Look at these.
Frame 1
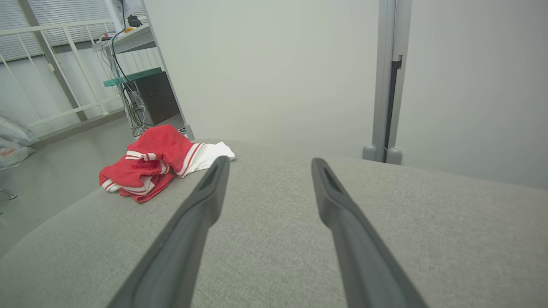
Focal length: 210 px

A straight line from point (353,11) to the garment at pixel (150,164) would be 59 centimeters long.
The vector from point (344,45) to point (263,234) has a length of 55 centimeters.
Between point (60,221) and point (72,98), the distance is 221 centimeters.
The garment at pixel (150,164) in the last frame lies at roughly 38 centimeters from the camera.
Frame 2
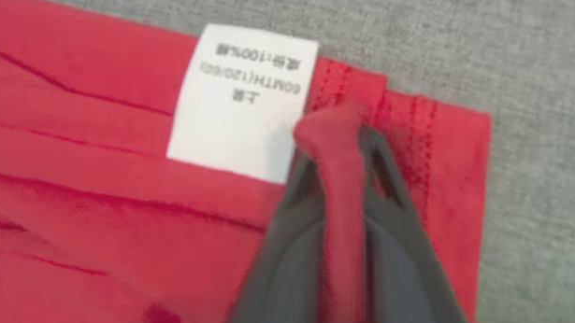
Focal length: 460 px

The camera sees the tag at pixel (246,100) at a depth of 10 centimeters.
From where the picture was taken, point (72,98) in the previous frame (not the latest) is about 187 centimeters away.
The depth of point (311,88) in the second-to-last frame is 69 centimeters.
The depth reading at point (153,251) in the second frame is 11 centimeters.
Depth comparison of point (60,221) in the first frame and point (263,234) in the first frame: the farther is point (60,221) in the first frame.
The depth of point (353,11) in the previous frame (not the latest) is 52 centimeters.
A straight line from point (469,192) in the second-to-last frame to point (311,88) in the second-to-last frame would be 51 centimeters long.
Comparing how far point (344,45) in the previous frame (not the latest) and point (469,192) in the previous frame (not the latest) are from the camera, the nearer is point (469,192) in the previous frame (not the latest).
